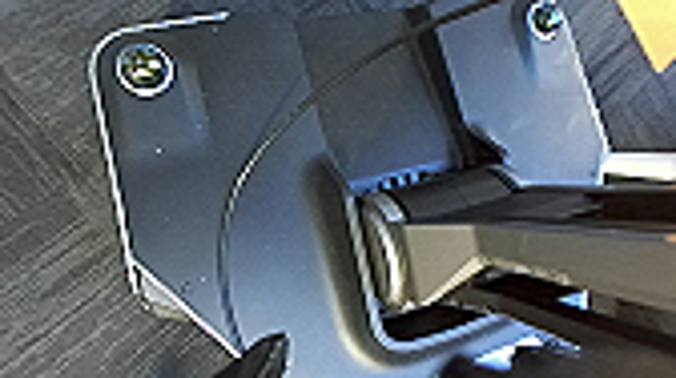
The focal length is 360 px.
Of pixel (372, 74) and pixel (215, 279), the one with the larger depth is pixel (372, 74).
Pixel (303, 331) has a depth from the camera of thirty-eight centimetres.
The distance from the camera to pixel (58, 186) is fifty-nine centimetres.
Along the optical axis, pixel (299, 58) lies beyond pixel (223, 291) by six centimetres.
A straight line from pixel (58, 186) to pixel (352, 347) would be fifty-four centimetres long.
